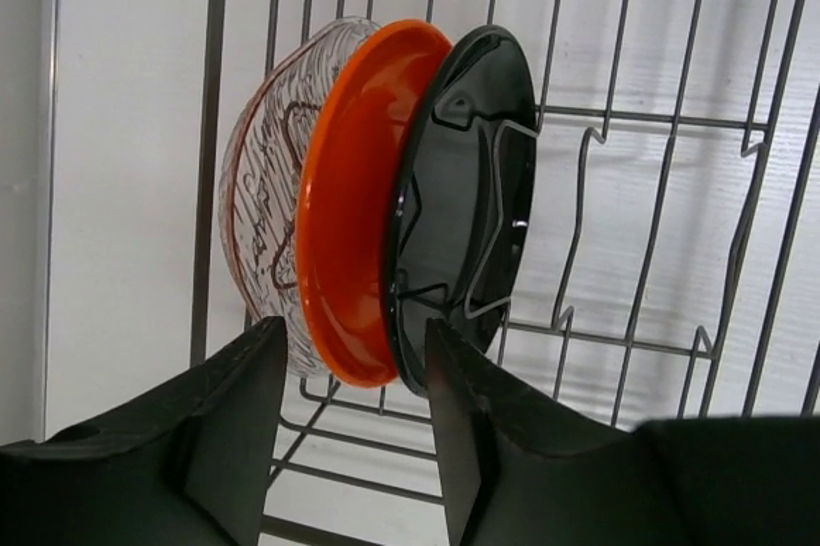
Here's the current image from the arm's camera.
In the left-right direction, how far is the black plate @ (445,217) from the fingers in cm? Maybe 3.2cm right.
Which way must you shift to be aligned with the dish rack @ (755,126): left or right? Confirmed: right.
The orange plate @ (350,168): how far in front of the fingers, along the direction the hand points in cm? About 6.2cm, forward only.
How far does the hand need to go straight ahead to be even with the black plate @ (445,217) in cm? 5.5cm.
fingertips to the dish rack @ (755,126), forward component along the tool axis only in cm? Approx. 14.0cm.
